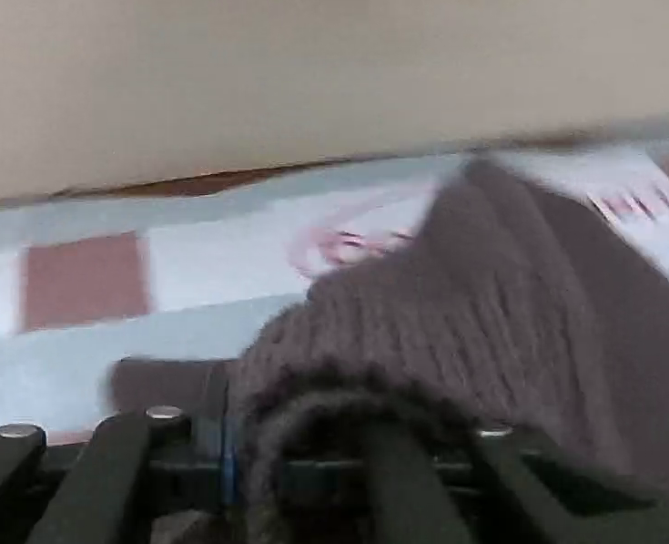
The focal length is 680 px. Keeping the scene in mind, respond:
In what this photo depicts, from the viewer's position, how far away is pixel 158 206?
1.225ft

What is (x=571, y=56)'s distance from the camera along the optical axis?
45.1 cm

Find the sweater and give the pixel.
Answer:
(420, 314)

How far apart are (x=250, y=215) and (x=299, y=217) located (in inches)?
1.05

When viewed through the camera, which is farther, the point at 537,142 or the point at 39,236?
the point at 537,142

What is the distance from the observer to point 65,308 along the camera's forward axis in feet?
1.03

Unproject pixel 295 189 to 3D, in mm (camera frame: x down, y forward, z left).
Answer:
(-48, 392, 22)

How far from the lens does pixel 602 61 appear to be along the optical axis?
18.18 inches

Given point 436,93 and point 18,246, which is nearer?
point 18,246

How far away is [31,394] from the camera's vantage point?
10.79 inches

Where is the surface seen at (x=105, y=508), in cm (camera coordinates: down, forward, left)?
(2.8, 7.4, 2.7)

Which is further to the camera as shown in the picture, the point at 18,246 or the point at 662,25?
the point at 662,25

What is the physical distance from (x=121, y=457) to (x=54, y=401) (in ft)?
0.69

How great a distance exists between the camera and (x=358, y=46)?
408 mm

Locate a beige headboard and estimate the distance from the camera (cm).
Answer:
(55, 58), 35.9 cm

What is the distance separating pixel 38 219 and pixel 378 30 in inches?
9.26

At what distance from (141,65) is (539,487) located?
360 mm

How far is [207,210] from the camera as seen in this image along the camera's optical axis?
1.227ft

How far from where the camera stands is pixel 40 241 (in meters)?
0.35
